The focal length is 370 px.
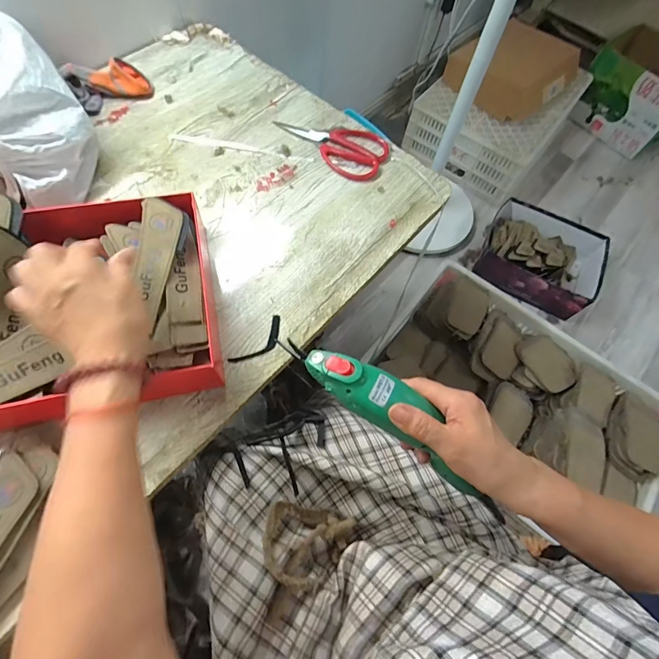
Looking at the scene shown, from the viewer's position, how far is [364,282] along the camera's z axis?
49.4cm

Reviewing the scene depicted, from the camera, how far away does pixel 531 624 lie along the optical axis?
22.9 cm

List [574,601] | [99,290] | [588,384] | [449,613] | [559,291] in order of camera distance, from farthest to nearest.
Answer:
[559,291] → [588,384] → [99,290] → [449,613] → [574,601]

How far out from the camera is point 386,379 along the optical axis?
314 mm

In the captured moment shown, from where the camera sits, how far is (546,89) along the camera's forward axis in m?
1.270

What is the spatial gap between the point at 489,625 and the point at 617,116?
1953 millimetres

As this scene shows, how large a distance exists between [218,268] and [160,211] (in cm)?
9.5

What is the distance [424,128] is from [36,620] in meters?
1.475

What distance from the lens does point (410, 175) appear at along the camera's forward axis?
1.920 feet

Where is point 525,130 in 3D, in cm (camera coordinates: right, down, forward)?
(65.8, -66.7, 125.2)

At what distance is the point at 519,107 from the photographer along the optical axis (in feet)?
4.213

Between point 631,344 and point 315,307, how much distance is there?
109.0cm

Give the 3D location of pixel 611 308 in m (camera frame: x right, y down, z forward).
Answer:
(0.864, -0.064, 1.143)

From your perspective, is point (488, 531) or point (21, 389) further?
point (488, 531)

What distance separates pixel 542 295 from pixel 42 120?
1.157m

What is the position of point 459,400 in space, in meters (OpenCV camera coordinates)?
(0.109, 0.060, 0.313)

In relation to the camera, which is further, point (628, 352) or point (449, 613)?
point (628, 352)

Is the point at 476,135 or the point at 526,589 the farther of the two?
the point at 476,135

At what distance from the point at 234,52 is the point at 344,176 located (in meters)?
0.367

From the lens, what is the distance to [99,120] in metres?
0.606

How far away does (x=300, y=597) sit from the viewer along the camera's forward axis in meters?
0.357

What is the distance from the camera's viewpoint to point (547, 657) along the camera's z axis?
0.669 ft

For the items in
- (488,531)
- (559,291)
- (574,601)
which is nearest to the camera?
(574,601)
